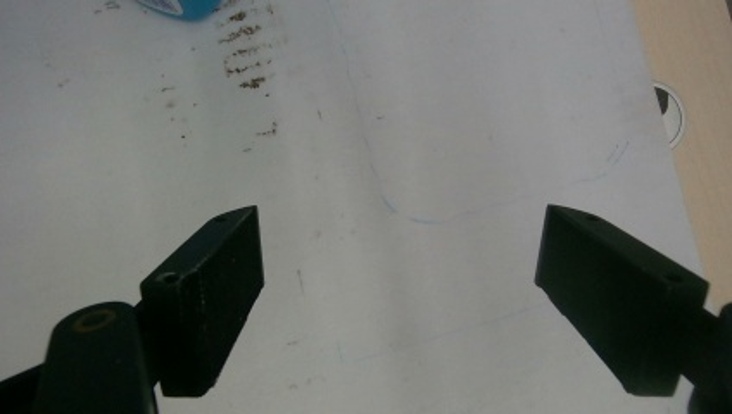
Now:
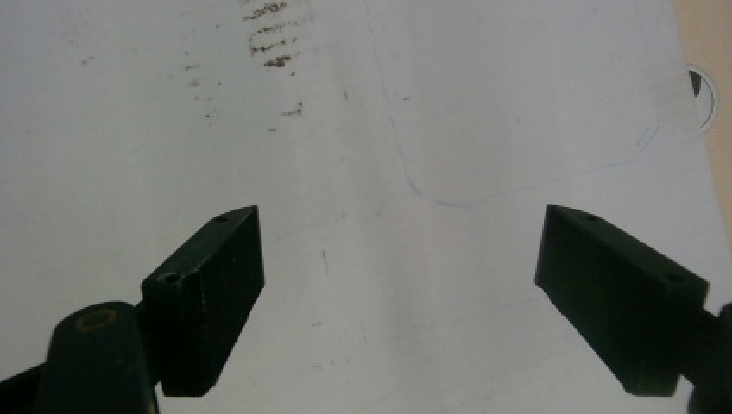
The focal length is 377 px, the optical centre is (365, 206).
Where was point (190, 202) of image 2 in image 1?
[166, 222]
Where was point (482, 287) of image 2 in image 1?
[458, 303]
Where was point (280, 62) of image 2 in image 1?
[255, 84]
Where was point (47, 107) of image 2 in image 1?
[22, 130]
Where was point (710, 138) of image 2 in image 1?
[680, 153]
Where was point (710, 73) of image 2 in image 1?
[677, 90]
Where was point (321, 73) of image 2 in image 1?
[296, 93]
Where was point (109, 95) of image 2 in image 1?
[85, 117]
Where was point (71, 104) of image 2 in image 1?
[47, 126]
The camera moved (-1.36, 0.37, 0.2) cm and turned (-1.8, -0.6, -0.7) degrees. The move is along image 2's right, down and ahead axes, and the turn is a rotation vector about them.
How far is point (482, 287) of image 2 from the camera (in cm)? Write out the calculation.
Match in image 1: (458, 303)
Lens distortion: small
With the camera's turn undone = (458, 303) rotated by (1.8, 0.6, 0.7) degrees = (460, 292)
Shift in x = 460 − 482 = -22 px
Pixels from centre = 460 − 365 = 95 px
Depth = (focal length × move right − pixels from centre × move ahead) / shift = (377 × (-1.36) − 95 × 0.2) / (-22) = (-512.72 − 19) / (-22) = -531.72 / (-22) = 24.2 cm
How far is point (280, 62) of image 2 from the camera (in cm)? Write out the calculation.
Match in image 1: (255, 84)
Lens distortion: small
With the camera's turn undone = (255, 84) rotated by (1.8, 0.6, 0.7) degrees = (260, 70)
Shift in x = 260 − 280 = -20 px
Pixels from centre = 260 − 365 = -105 px
Depth = (focal length × move right − pixels from centre × move ahead) / shift = (377 × (-1.36) − (-105) × 0.2) / (-20) = (-512.72 − (-21)) / (-20) = -491.72 / (-20) = 24.6 cm
